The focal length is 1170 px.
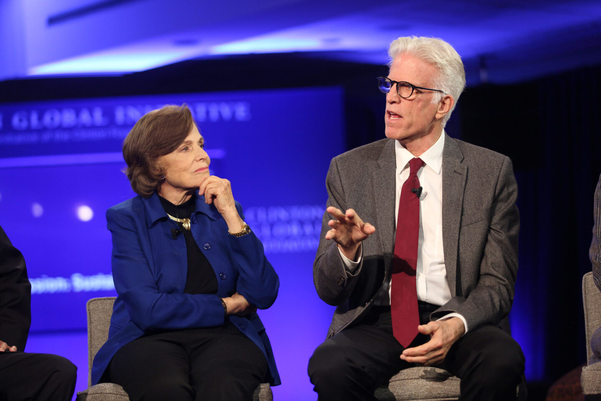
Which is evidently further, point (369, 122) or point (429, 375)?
point (369, 122)

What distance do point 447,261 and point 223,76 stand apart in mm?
4035

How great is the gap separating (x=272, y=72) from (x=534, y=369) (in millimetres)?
2915

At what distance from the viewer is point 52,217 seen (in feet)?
26.5

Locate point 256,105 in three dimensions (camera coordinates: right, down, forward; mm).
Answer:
(-313, -672, 8344)

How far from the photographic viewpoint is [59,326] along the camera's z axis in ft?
26.1

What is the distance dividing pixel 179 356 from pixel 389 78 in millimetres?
1530

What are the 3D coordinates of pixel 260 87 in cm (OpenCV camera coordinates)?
(-29, -81, 842)

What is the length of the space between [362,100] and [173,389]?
464 cm

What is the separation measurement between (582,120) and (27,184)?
3.88 meters

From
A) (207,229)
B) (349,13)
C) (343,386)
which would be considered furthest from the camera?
(349,13)

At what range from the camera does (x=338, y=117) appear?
27.3 ft

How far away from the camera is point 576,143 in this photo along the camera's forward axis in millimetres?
8289

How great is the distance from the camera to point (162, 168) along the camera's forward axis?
5.17m

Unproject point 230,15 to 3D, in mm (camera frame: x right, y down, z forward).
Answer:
(-489, -1285, 8164)

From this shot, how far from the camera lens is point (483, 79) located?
8.62 metres

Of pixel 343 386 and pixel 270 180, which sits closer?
pixel 343 386

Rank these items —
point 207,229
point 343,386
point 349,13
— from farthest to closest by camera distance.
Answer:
point 349,13, point 207,229, point 343,386

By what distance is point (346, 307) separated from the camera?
16.1 feet

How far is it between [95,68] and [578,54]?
11.3ft

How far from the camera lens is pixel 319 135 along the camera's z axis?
8.36 m

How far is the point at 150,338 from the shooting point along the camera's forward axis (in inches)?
183

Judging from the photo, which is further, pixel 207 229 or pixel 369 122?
pixel 369 122
